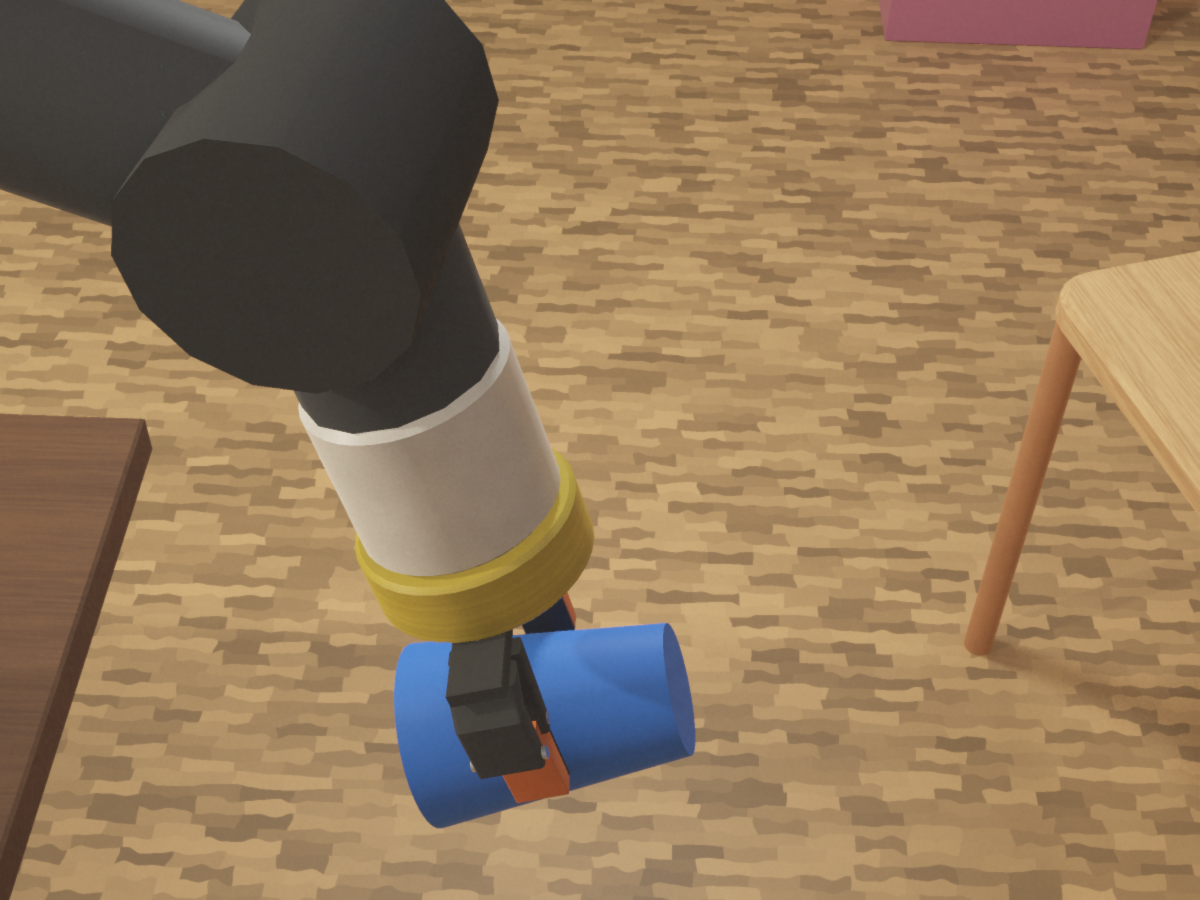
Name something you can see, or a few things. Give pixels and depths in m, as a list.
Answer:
- cup (589,701): 0.576 m

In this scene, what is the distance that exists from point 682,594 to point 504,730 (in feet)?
3.828

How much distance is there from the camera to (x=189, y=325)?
454 millimetres

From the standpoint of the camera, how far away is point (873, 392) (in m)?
1.900

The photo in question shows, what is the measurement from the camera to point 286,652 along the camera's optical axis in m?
1.619

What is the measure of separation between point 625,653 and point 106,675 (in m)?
1.137

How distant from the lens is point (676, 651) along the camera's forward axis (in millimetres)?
608

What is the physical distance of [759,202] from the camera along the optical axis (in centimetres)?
215.3

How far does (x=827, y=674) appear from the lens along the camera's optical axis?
161.3 cm

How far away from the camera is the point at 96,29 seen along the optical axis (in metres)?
0.430

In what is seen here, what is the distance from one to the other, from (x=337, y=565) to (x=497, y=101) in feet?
4.106

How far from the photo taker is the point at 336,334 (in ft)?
1.463

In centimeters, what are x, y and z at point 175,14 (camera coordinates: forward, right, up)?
(44.2, -11.5, 11.8)

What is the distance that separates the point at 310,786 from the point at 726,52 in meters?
1.352

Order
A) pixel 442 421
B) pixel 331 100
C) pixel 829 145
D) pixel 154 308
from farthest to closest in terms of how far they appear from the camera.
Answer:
pixel 829 145 > pixel 442 421 > pixel 154 308 > pixel 331 100

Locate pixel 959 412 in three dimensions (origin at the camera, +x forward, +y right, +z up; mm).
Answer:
(1879, 415, 43)

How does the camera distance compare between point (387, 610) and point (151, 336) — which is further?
point (151, 336)

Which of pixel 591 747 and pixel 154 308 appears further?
pixel 591 747
